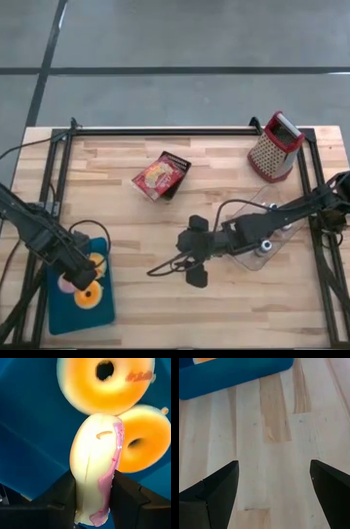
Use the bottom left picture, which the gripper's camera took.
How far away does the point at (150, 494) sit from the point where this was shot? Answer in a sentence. The range from the camera to the point at (150, 494) is 2.7 inches.
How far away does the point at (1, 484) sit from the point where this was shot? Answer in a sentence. The range from the camera to the point at (1, 484) is 6.0 inches.
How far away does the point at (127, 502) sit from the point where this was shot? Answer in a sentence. The range from the camera to the point at (127, 502) is 2.8 inches.
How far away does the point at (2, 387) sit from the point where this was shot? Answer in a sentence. The range from the camera to the point at (2, 387) is 6.1 inches.
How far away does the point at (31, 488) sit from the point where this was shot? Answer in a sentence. The range from the camera to the point at (31, 488) is 6.4 inches.
